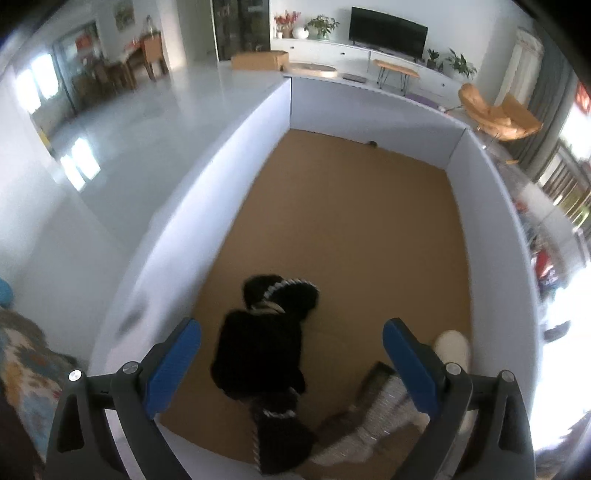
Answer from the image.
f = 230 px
From the viewpoint of this photo, the spot at (242, 264) is 21.1 centimeters away.
From the viewpoint of this photo, the spot at (482, 285) is 17.6 centimeters away.
From the viewpoint of this photo, the spot at (468, 352) is 15.0 centimeters away.
From the viewpoint of this photo, the spot at (429, 140) is 27.6 centimeters away.
From the viewpoint of this photo, the spot at (226, 285) is 20.0 centimeters away.
From the viewpoint of this photo, the spot at (469, 324) is 17.2 centimeters away.
